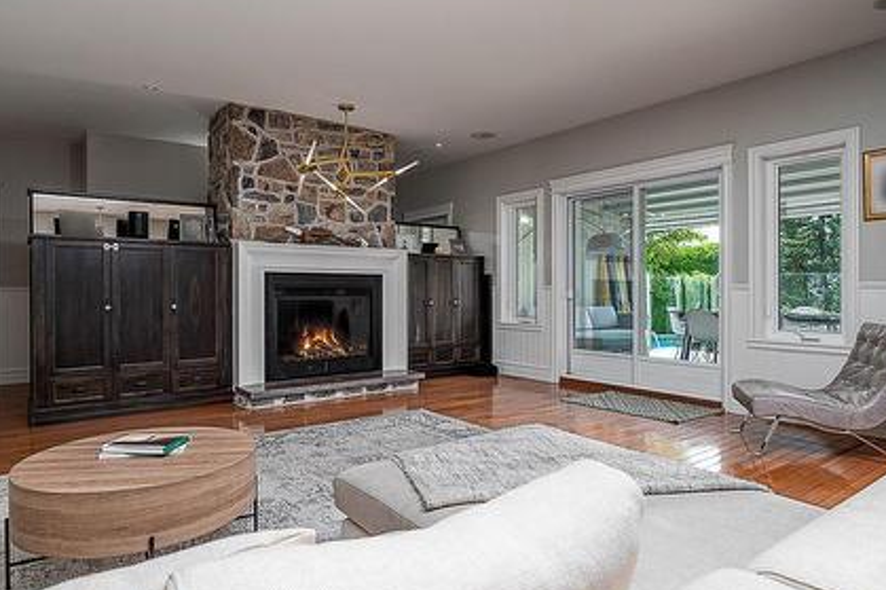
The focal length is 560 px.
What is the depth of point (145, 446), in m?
2.31
